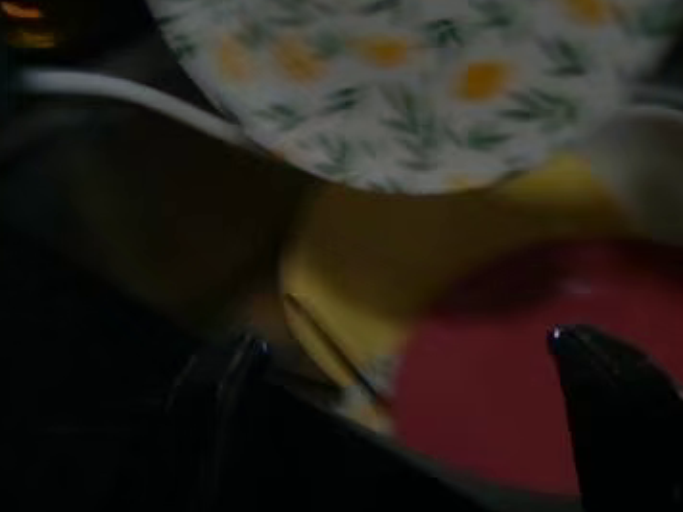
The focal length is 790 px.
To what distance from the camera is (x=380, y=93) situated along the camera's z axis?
0.226 meters

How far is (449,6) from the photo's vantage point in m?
0.212

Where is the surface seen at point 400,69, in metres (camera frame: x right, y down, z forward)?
(0.017, -0.054, 0.222)

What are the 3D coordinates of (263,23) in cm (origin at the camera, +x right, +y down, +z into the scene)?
(-2.3, -7.0, 23.1)

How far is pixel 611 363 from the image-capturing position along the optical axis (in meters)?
0.097

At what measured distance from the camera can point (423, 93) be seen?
0.223 metres

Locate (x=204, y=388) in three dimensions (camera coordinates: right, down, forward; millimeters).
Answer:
(-17, 16, 97)

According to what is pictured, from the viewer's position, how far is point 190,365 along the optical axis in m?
0.103

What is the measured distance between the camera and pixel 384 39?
220 millimetres

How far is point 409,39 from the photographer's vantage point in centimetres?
21.8

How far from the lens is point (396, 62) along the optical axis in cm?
22.2

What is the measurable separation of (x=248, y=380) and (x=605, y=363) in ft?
0.148

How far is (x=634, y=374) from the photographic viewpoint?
0.094m
